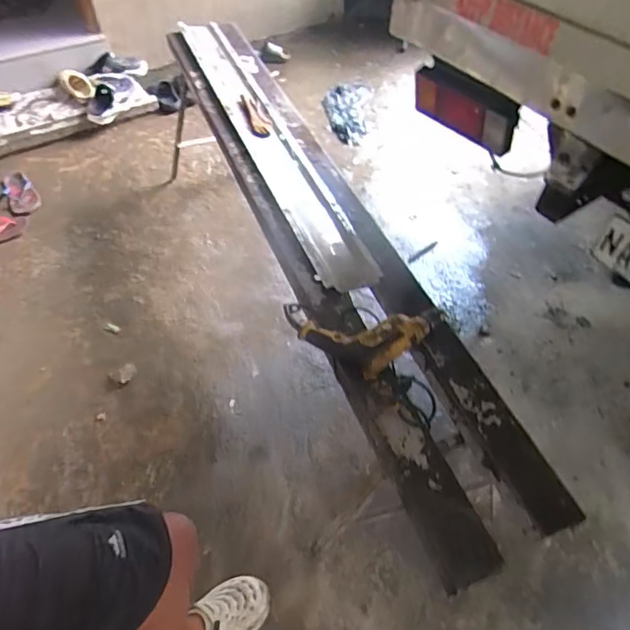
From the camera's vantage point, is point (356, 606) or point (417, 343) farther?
point (356, 606)

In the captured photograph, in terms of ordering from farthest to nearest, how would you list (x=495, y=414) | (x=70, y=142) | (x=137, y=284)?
1. (x=70, y=142)
2. (x=137, y=284)
3. (x=495, y=414)

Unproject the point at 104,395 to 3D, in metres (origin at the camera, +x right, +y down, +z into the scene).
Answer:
(-0.632, 0.240, 1.490)

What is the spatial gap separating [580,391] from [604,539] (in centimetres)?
46.1

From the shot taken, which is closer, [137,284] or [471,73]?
[471,73]

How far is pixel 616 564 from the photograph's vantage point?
1.257 meters

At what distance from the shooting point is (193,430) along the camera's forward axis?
142.2cm

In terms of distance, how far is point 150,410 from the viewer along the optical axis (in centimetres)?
145.2

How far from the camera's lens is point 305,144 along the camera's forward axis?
5.059ft

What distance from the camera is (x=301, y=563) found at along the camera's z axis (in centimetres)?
123.1

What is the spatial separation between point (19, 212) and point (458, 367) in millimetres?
1745

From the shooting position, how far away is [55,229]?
1.832 metres

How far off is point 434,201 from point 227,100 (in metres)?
0.998

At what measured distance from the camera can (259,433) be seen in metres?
1.440

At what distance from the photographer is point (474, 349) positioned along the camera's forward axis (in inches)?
66.60

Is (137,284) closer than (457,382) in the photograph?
No

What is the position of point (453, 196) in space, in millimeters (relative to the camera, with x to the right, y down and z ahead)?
(623, -535, 2238)

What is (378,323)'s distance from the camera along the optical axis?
3.346 feet

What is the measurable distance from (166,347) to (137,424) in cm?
27.8

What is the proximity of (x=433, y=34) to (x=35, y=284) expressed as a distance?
4.804 ft

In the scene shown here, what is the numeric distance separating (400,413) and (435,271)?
1.084 m

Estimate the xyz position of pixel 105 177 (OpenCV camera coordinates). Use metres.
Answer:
(-0.878, -0.576, 2.090)

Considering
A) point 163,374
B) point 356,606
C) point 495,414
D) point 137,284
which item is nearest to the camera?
point 495,414
